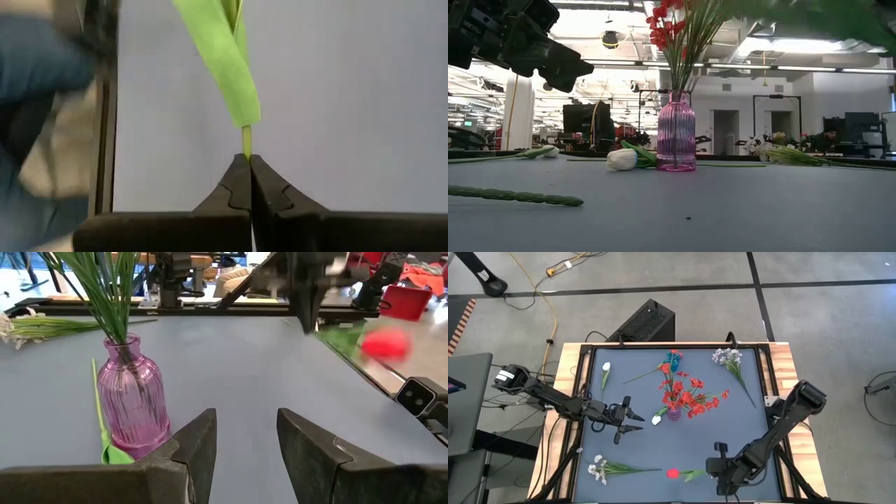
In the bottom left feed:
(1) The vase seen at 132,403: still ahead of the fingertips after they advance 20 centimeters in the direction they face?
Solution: No.
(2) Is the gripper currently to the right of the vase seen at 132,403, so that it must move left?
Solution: Yes.
